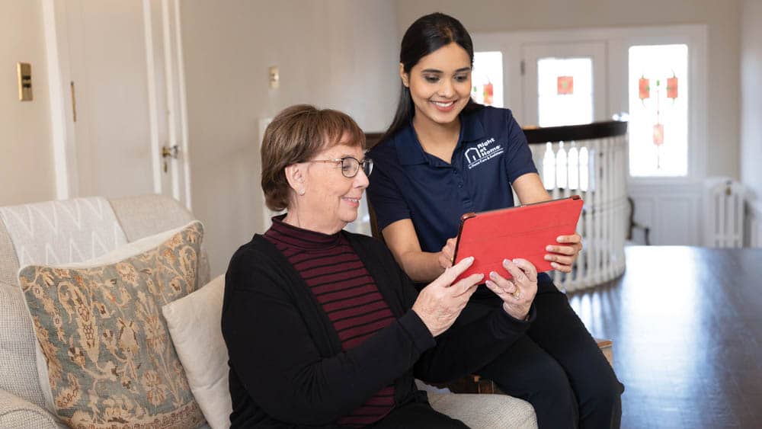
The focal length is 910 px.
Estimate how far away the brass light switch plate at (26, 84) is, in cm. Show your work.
Endpoints: (24, 62), (26, 101)
Physical size ≈ 12.5 cm
Size in the image = sqrt((26 - 24)^2 + (101 - 62)^2) = 39 px
Depth = focal length * physical size / size in the image = 910 * 12.5 / 39 = 291.7 cm
